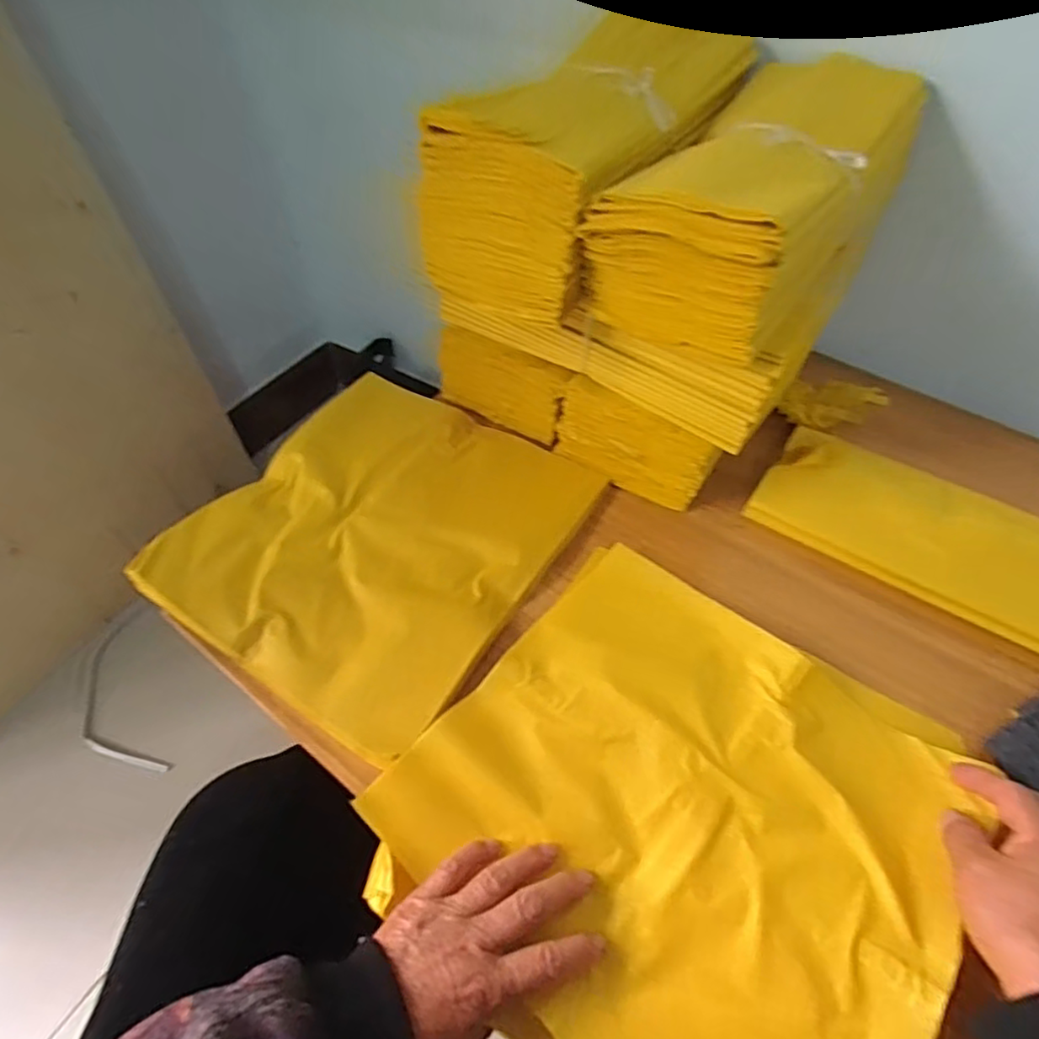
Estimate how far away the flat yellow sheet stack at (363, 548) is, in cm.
54.7
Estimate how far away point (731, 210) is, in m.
0.45
